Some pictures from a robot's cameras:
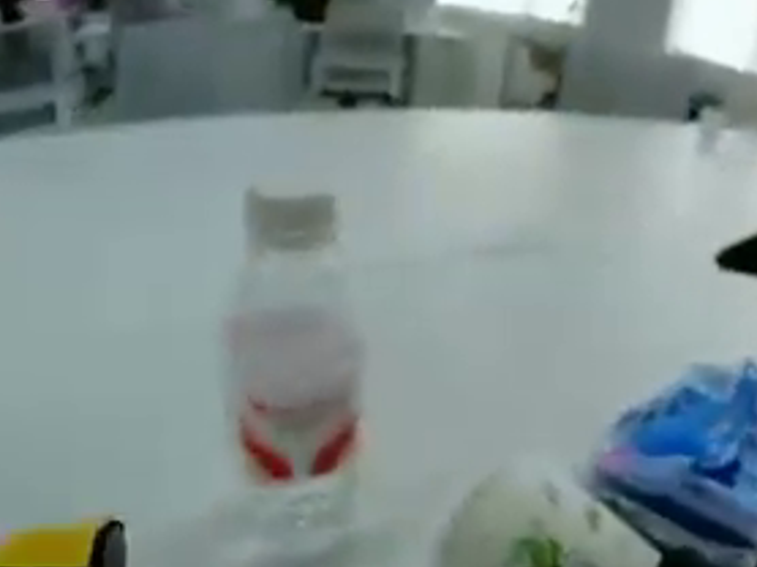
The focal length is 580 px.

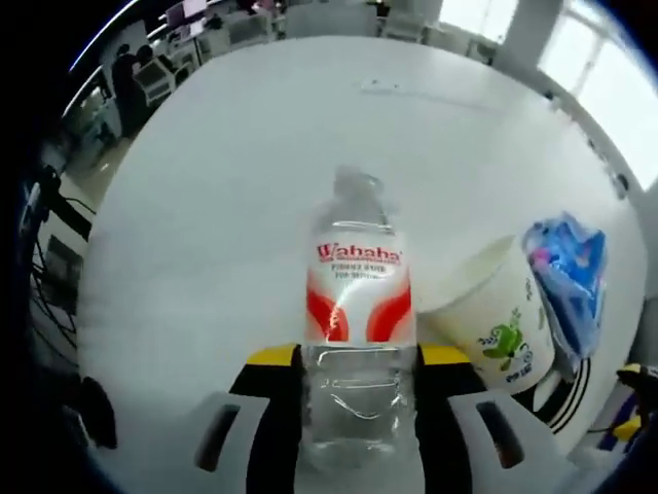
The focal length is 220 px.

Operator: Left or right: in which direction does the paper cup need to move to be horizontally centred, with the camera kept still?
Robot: Left
